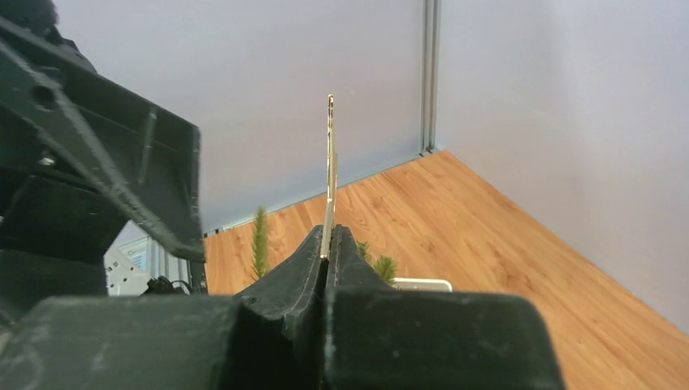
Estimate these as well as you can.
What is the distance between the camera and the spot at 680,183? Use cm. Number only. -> 48.4
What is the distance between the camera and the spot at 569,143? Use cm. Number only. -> 62.4
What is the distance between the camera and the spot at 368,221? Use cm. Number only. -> 82.9
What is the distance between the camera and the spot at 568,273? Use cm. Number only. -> 65.4
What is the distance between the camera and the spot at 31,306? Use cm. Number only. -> 15.3
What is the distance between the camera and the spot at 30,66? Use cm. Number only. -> 12.8
